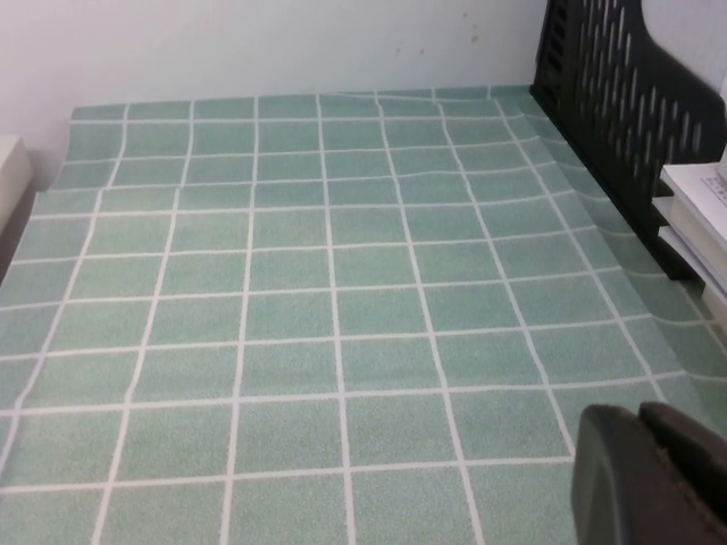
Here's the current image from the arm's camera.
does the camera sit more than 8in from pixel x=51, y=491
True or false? True
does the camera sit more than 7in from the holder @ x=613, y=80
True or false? True
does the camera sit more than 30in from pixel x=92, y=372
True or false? False
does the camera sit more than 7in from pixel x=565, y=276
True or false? True
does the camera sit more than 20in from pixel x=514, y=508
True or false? False
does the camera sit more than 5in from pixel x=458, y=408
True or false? True
